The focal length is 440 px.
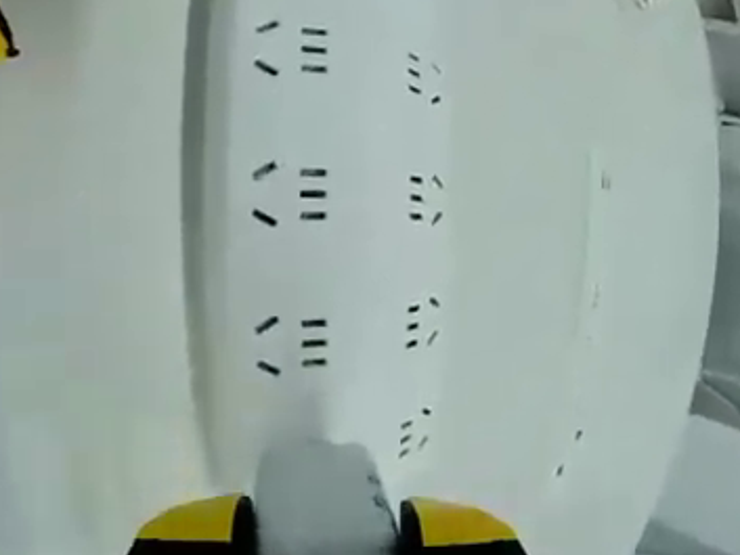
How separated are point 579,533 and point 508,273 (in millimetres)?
395

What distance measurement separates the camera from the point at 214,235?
0.131m

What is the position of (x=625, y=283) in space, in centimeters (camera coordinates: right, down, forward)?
(23.0, 0.2, 35.3)

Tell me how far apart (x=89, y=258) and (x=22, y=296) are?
0.025 metres

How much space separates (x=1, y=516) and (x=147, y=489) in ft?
0.197

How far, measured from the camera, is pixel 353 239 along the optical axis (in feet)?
0.459

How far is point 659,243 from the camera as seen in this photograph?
0.408 m

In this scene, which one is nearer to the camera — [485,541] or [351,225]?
[485,541]

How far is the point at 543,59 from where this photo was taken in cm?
24.1

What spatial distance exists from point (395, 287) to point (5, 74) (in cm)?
14.7

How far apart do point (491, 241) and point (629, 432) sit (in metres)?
0.388

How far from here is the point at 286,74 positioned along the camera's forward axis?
0.404 ft

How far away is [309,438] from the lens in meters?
0.139

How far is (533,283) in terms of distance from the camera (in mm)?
255

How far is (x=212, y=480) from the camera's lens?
150 mm

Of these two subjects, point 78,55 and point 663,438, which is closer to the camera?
point 78,55

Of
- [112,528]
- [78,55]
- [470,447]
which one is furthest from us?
[470,447]

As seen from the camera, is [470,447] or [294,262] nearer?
[294,262]

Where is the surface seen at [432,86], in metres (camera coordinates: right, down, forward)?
(0.025, -0.072, 0.156)

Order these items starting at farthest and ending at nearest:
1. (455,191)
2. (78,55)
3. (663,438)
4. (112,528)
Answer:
(663,438) > (455,191) > (112,528) > (78,55)

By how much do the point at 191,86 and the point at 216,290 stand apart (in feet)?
0.223

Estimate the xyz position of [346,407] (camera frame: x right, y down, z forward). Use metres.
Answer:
(-0.008, 0.044, 0.147)

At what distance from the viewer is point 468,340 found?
0.731 feet
